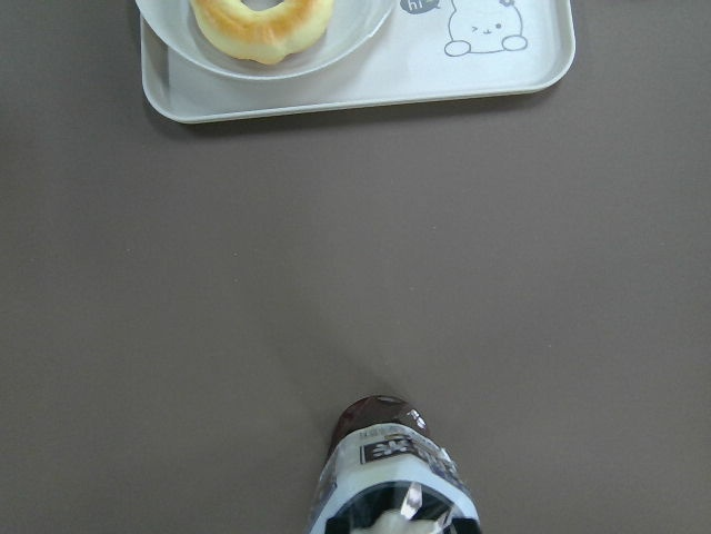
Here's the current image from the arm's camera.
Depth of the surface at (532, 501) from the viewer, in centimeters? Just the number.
33.2

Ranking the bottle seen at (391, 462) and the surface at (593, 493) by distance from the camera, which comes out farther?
surface at (593, 493)

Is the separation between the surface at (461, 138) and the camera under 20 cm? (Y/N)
N

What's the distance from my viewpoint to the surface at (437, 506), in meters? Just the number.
0.180

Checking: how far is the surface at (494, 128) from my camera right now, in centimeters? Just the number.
36.1

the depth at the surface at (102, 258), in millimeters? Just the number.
361

